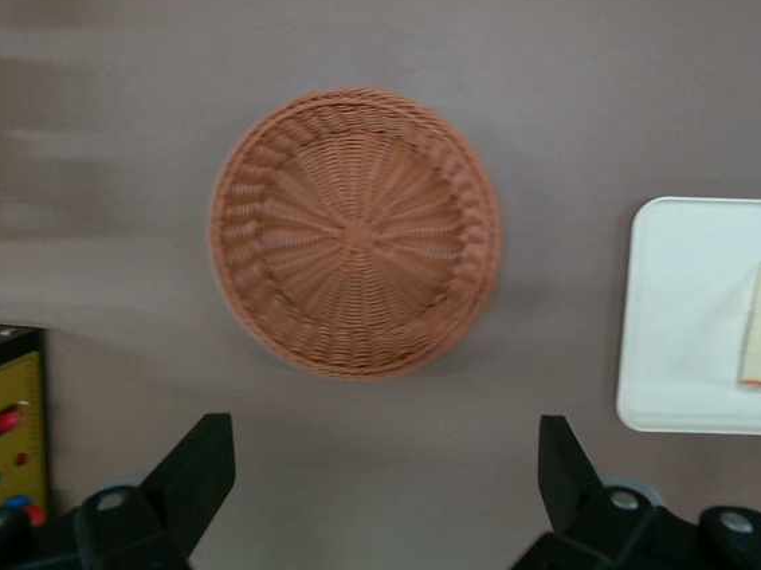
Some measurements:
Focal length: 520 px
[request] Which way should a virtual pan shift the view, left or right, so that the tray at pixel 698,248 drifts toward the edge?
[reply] Left
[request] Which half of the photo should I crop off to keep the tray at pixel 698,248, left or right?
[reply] Left
